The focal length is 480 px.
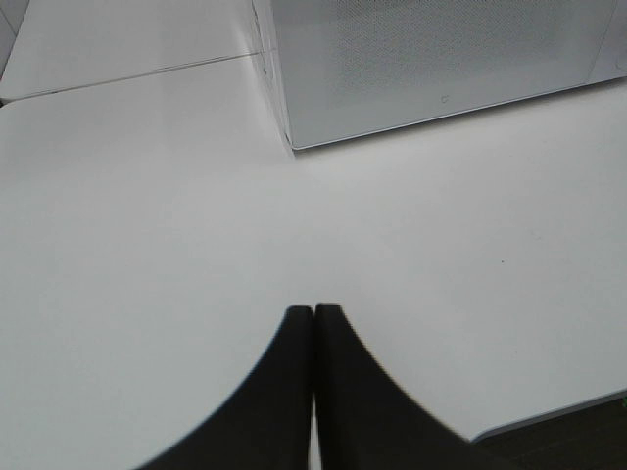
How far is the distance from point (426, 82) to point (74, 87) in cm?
50.3

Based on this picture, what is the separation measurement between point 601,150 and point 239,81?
451 mm

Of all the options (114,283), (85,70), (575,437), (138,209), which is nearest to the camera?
(575,437)

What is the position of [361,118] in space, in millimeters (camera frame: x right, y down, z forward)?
(54, -103, 523)

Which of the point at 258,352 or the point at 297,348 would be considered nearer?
the point at 297,348

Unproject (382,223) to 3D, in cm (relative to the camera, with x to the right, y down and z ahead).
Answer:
(6.9, 1.0, 47.1)

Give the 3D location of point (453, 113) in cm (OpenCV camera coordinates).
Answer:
(16.0, -11.4, 55.0)

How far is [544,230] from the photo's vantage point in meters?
0.448

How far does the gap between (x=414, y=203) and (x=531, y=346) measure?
0.562 ft

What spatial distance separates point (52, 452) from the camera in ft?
1.155

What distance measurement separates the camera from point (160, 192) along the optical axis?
21.05 inches

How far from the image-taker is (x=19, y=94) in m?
0.707

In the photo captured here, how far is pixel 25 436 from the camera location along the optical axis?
36.2 centimetres

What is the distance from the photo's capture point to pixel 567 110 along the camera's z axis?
56.2 cm

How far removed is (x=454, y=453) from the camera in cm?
6.1

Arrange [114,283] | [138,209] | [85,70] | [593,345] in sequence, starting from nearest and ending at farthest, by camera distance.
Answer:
[593,345], [114,283], [138,209], [85,70]

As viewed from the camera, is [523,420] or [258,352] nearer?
[523,420]

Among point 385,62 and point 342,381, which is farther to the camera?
point 385,62

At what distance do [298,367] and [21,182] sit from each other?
590mm

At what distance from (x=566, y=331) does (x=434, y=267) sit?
0.112 metres

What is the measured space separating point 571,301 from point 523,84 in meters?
0.262

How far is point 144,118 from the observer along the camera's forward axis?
0.634m

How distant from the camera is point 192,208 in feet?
1.683
